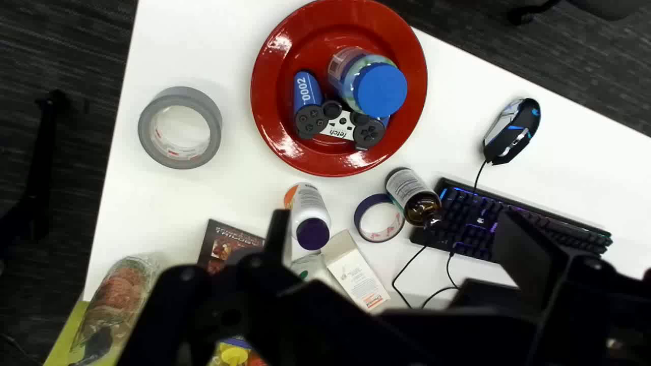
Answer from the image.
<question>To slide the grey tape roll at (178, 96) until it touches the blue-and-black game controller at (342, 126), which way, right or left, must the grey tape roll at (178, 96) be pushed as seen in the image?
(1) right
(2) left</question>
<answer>(1) right</answer>
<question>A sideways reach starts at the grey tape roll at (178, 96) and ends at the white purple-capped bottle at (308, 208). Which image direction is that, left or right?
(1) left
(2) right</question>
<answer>(2) right</answer>
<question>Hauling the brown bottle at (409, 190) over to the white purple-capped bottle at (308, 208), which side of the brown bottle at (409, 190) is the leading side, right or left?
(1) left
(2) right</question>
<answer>(1) left</answer>
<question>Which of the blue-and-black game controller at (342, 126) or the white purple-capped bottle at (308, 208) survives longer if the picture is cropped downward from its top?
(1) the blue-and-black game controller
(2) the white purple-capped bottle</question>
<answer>(2) the white purple-capped bottle</answer>
